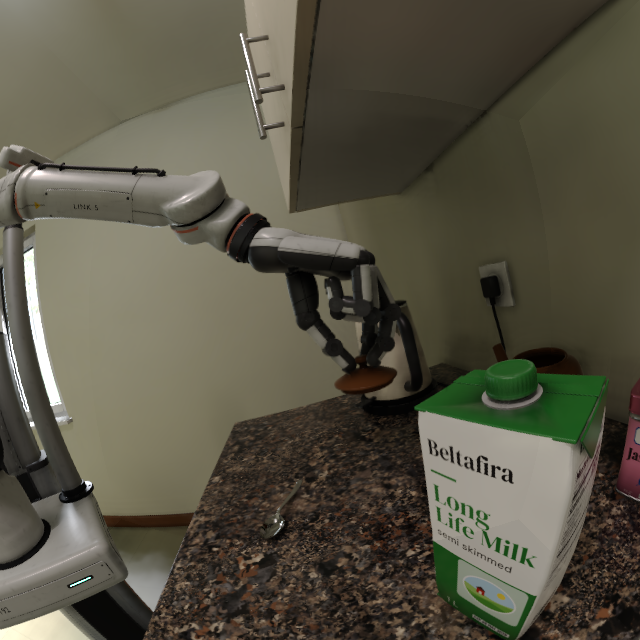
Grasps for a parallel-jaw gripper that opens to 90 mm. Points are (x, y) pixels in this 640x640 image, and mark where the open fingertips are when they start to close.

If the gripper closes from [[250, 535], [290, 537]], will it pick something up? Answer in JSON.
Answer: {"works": true}

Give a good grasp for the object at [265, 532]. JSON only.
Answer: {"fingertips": [[262, 517], [297, 516]]}

